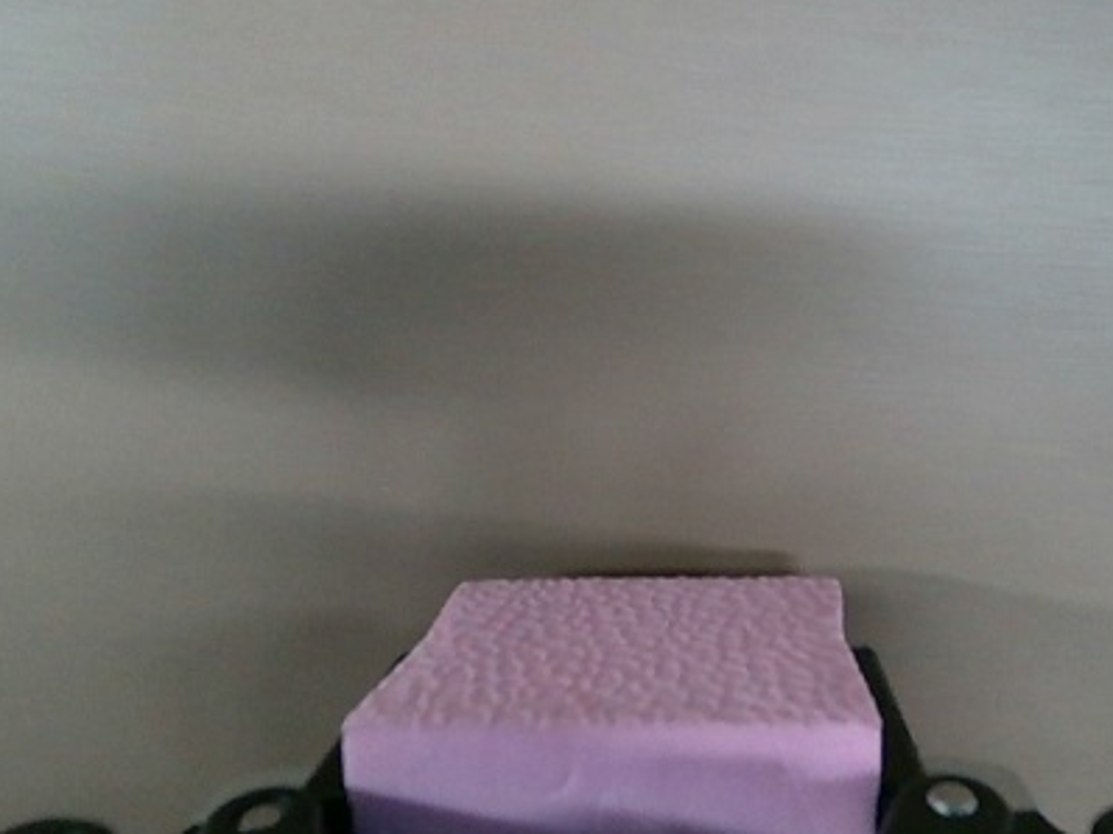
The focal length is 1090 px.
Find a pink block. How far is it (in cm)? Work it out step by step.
Location: (611, 771)
Endpoints: (345, 771), (879, 771)
Apparent size = 879 - 345 = 534 px
Real size ≈ 5.9 cm
Depth = focal length × real size / apparent size = 1090 × 5.9 / 534 = 12.0 cm
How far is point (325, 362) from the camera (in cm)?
18.7
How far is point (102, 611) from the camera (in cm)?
19.2
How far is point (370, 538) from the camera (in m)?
0.189
